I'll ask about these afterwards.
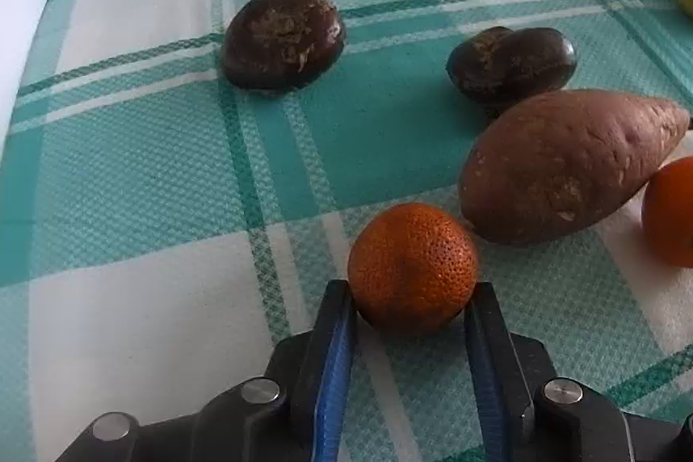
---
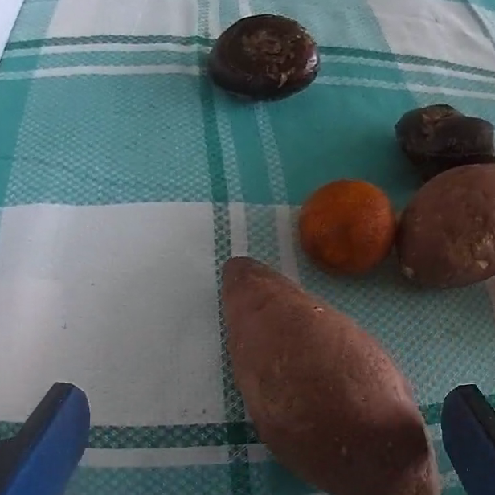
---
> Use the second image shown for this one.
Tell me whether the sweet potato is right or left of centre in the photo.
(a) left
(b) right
(b) right
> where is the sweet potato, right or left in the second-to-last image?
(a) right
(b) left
(a) right
